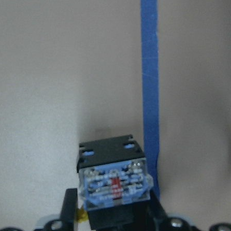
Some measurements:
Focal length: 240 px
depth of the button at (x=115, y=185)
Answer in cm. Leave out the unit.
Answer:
12.1
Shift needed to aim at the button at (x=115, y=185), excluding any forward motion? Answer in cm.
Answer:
right 0.1 / up 2.7
